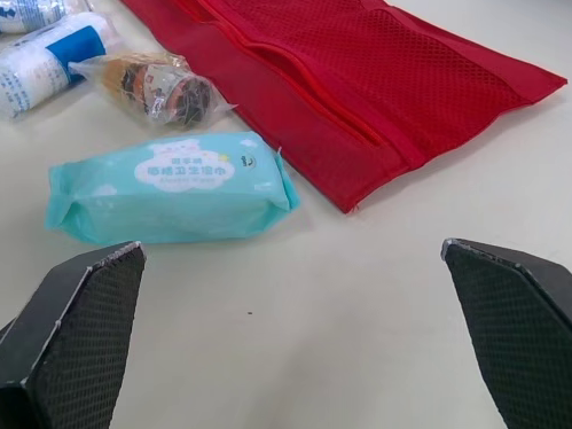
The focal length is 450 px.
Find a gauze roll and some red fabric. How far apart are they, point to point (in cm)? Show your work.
Gauze roll: pixel (30, 71), depth ≈ 24.3 cm
Red fabric: pixel (349, 83), depth ≈ 25.2 cm
Gap in the image plane ≈ 17.7 cm
Depth gap = 25.2 - 24.3 = 0.9 cm
Straight-line distance = √(gap in the image plane² + depth gap²) = √(17.7² + 0.9²) = 17.7 cm
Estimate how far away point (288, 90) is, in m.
0.246
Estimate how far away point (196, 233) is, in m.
0.185
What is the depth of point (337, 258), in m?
0.179
